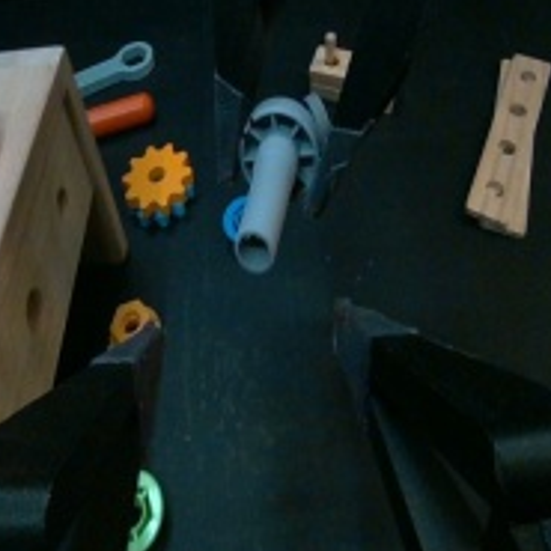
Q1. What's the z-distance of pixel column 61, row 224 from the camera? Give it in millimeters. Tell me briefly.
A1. The distance from the camera to pixel column 61, row 224 is 238 millimeters.

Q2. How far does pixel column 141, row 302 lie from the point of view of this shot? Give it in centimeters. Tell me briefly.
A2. The depth of pixel column 141, row 302 is 29.9 centimeters.

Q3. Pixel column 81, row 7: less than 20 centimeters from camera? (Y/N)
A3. N

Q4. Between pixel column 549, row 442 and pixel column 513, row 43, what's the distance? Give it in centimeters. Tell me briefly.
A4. Going straight from pixel column 549, row 442 to pixel column 513, row 43 covers 42.6 centimeters.

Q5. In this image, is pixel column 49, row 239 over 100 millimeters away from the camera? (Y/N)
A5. Y

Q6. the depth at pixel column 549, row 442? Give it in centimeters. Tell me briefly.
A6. Seen from the camera, pixel column 549, row 442 lies at a depth of 7.7 centimeters.

